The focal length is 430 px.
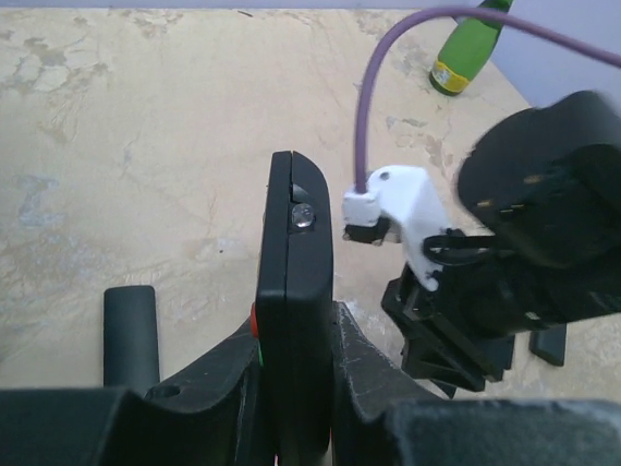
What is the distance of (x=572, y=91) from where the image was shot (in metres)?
0.705

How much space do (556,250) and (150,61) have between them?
0.486m

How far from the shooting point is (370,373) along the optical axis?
8.3cm

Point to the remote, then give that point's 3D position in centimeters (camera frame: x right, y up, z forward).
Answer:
(293, 251), at (-0.3, -0.3, 7.9)

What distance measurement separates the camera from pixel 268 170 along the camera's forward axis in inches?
18.59

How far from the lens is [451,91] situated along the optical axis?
2.146 feet

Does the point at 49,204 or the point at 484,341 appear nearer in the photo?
the point at 484,341

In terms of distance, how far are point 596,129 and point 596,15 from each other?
679mm

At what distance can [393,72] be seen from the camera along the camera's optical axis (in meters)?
0.653

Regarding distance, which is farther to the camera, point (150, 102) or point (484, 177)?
point (150, 102)

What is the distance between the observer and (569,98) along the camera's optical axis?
167 mm

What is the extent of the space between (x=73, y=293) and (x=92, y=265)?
2.7 centimetres

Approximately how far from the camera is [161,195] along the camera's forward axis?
0.415 m

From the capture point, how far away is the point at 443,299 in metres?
0.256

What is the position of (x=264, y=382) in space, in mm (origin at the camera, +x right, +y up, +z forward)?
(-9, -29, 82)

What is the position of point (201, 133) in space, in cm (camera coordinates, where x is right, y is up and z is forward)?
(-11.9, 10.8, 47.1)

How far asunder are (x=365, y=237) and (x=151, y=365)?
0.192m

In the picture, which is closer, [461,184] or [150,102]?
[461,184]
